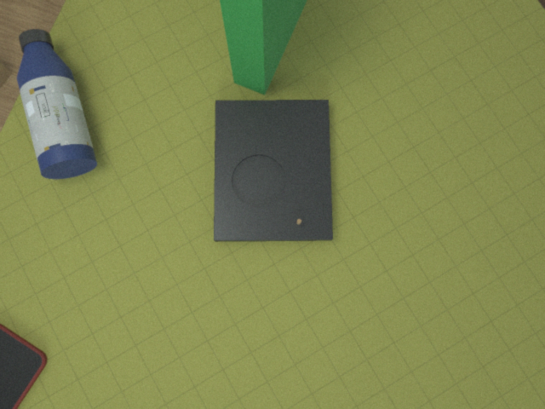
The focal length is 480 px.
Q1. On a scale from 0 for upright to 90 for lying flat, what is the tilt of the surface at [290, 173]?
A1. ~90 degrees

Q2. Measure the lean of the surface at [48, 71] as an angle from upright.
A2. ~64 degrees

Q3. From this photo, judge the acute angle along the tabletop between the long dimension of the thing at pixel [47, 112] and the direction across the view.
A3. ~72 degrees

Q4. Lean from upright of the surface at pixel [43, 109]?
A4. ~88 degrees

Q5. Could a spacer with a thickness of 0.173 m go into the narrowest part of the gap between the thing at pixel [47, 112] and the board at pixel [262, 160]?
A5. Nope

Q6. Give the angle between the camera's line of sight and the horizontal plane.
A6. ~80 degrees

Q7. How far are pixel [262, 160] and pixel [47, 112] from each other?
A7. ~0.207 m

